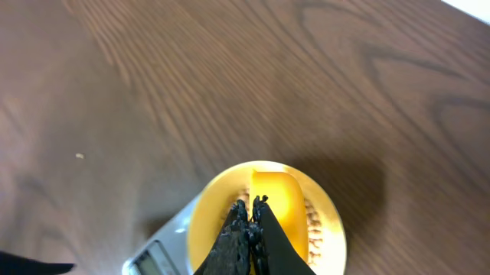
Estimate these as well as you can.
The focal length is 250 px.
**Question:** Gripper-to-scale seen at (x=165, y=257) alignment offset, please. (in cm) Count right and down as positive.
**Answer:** [-8.3, 15.7]

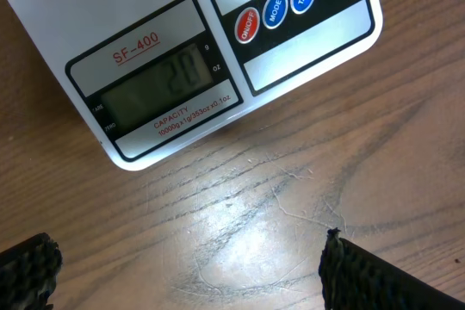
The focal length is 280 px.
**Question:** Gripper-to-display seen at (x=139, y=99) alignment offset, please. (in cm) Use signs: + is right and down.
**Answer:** [-2.5, -3.7]

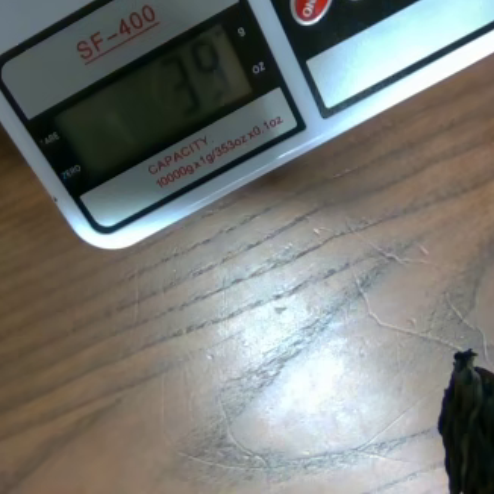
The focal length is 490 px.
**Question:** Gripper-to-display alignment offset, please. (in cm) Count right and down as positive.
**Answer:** [-2.2, -3.8]

